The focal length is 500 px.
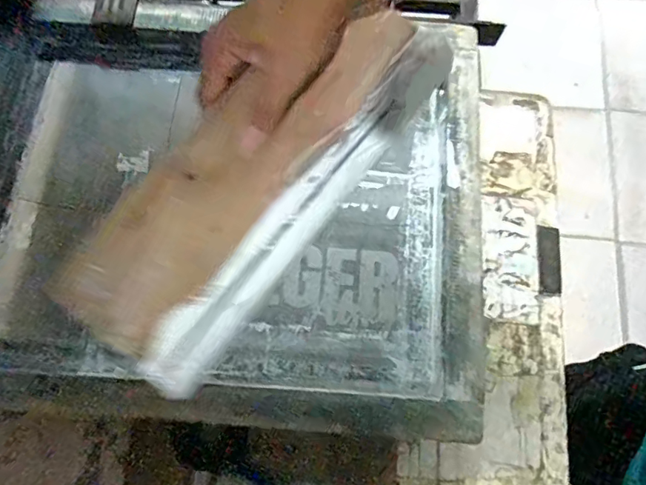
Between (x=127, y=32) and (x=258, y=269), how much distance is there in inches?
16.46

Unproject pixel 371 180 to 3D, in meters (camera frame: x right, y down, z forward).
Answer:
(0.056, -0.072, 0.590)

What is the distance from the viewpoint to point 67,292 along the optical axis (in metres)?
0.31

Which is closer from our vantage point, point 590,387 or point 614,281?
point 590,387

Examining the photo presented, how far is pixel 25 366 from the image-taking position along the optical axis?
0.48 m

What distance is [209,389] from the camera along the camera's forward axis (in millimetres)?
466

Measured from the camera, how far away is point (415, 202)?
1.927 feet

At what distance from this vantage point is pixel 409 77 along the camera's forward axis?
0.39 meters

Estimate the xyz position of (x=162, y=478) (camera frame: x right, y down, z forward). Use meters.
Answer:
(-0.159, 0.234, 0.491)

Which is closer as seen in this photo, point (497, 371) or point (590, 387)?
point (497, 371)

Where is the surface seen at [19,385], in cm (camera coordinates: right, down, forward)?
(-29.5, 13.9, 47.6)

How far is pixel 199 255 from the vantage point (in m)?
0.34

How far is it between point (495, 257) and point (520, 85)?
3.892 feet

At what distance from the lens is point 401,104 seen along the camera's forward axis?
1.282 ft

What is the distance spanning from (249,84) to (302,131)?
50 millimetres

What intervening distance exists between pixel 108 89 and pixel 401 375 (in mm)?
479

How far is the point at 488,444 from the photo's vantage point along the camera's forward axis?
538 mm

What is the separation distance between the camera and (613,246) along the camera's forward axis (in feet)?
4.75

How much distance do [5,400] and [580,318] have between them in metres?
1.40

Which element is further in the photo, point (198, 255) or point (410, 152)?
point (410, 152)

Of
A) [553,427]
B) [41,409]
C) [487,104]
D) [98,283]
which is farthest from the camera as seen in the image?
[487,104]

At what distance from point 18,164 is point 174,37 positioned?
23.7 cm

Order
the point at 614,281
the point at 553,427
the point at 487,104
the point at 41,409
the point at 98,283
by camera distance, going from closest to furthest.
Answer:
1. the point at 98,283
2. the point at 41,409
3. the point at 553,427
4. the point at 487,104
5. the point at 614,281
